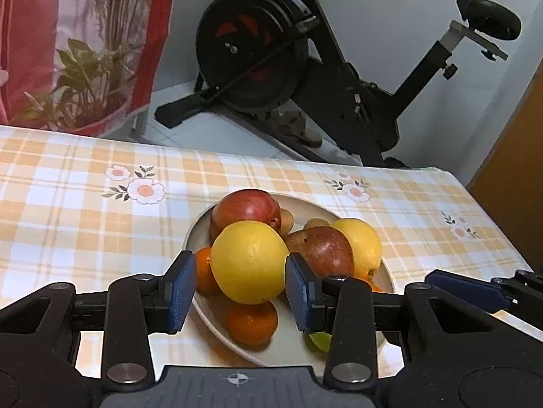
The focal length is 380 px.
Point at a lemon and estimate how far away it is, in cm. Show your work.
Pixel: (249, 262)
Edge pixels: (242, 304), (254, 220)
Apparent span = sqrt((254 - 242)**2 + (304 - 220)**2) = 85 px
Physical span ~ 5.9 cm
Distance = focal length * physical span / apparent span = 380 * 5.9 / 85 = 26.4 cm
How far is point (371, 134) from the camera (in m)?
1.222
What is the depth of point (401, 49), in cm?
130.3
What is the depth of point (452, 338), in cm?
6.4
